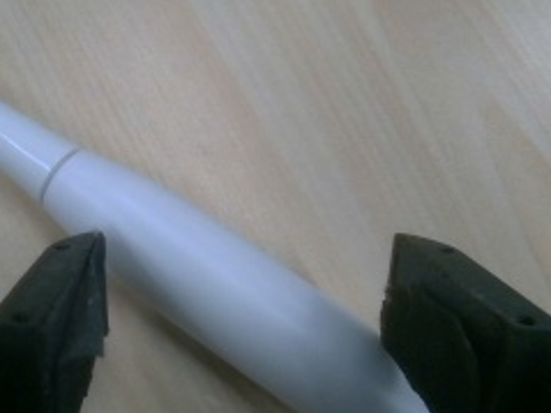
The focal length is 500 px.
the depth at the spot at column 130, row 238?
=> Looks like 11.1 centimeters.
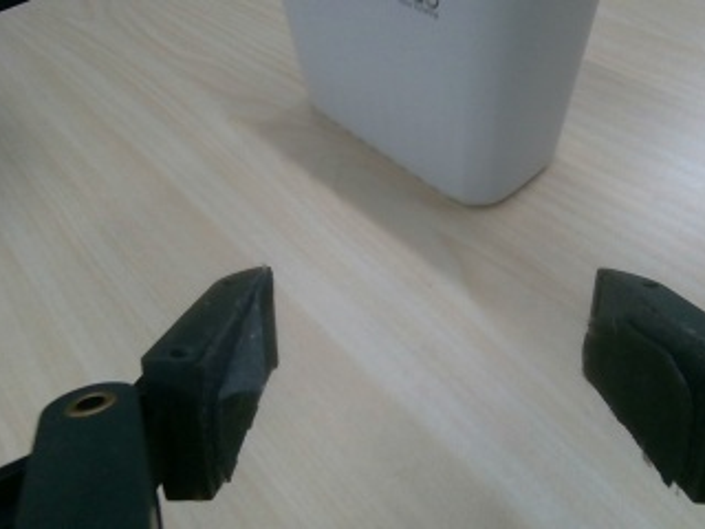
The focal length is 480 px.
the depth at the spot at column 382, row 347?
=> Looks like 19.4 centimeters.
